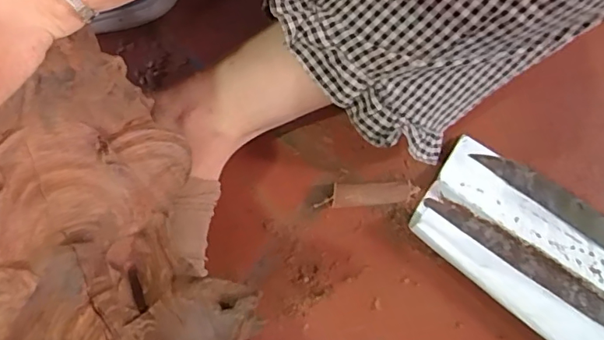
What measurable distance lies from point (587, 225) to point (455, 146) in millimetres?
122

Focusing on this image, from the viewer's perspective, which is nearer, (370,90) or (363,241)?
(370,90)

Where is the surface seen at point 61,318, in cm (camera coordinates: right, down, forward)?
(-12.9, 7.9, 26.9)

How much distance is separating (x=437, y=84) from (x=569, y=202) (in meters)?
0.173

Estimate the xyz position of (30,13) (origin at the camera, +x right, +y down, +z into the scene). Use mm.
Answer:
(-134, -76, 228)

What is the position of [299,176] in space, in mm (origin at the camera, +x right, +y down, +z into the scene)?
(-4, 5, 453)

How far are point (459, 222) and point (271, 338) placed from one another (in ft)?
0.609

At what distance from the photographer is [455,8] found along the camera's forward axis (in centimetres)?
32.8

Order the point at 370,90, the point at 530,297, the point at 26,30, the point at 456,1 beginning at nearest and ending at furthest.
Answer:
the point at 26,30 → the point at 456,1 → the point at 370,90 → the point at 530,297

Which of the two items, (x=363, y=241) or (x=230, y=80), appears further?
(x=363, y=241)

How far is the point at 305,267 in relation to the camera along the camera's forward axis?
17.37 inches

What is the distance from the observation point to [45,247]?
26.0 cm

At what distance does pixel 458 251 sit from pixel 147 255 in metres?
0.248

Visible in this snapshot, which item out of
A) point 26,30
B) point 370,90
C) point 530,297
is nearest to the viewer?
point 26,30

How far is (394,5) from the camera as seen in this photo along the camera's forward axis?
0.339 m

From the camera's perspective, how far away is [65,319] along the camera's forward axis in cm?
27.0

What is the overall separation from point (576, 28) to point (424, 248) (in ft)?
0.667

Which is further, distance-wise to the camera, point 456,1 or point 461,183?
point 461,183

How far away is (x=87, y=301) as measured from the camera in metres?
0.280

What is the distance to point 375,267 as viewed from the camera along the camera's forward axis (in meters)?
0.444

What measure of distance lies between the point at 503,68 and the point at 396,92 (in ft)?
0.267

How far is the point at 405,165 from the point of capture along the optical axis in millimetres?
464

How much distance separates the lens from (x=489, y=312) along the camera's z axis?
17.04 inches
